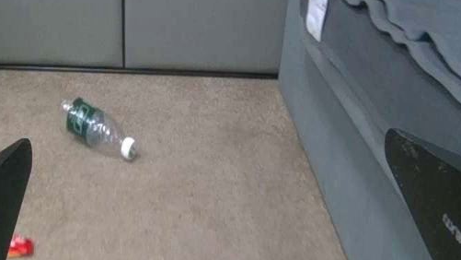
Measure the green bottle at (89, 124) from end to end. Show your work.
Physical size ≈ 18.1 cm
Endpoints: (62, 106), (136, 156)
Apparent size = √((136 − 62)² + (156 − 106)²) = 89 px
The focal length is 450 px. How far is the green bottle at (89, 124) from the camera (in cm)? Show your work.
Distance = focal length × physical size / apparent size = 450 × 18.1 / 89 = 91.5 cm
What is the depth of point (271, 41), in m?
1.10
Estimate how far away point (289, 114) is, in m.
1.05
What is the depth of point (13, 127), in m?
0.95
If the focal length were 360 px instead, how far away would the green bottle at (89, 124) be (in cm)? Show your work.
Distance = focal length × physical size / apparent size = 360 × 18.1 / 89 = 73.2 cm
